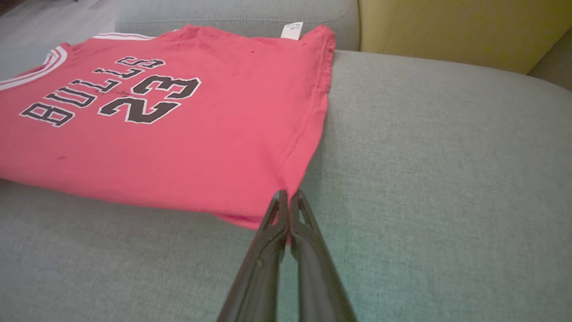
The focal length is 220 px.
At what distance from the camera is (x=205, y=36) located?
0.30 metres

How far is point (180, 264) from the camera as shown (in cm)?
15.4

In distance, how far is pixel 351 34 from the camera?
1.483ft

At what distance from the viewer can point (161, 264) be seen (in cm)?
15.5

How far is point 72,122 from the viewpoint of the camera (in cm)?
20.3

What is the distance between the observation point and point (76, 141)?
188mm

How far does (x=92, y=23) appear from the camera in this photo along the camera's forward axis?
119.5cm

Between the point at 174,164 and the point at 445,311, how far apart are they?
0.21m

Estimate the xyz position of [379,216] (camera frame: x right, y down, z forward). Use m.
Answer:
(0.070, 0.028, 0.166)

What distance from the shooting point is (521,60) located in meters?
0.36

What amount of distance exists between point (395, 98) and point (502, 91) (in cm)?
14.0

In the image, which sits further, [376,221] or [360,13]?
[360,13]

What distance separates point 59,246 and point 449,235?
297mm

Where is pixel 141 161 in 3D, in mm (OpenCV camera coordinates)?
(-116, -14, 174)

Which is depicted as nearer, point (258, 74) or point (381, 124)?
point (381, 124)

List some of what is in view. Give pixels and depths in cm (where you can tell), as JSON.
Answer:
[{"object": "cloth", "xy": [288, 196]}, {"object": "jersey", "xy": [156, 120], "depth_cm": 20.4}, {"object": "yellow cushion", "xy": [447, 27], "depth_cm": 33.7}]

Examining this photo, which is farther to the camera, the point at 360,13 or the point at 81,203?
the point at 360,13

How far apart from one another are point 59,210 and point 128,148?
7.8 centimetres
